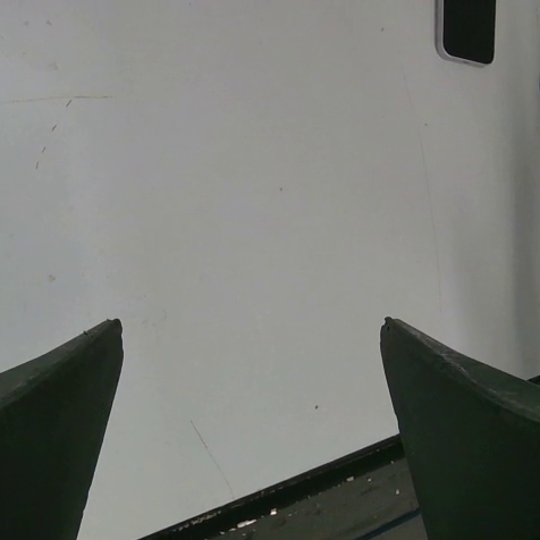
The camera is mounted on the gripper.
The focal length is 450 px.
Does the end effector need a leftward or rightward shift to align with the phone near x=465, y=22? Answer in a sentence. Measured against the claw, the phone near x=465, y=22 lies right.
What forward advance puts the fingertips level with the phone near x=465, y=22? Answer in a sentence. Only counting the approach direction, the phone near x=465, y=22 is forward of the fingertip plane by 36.5cm.
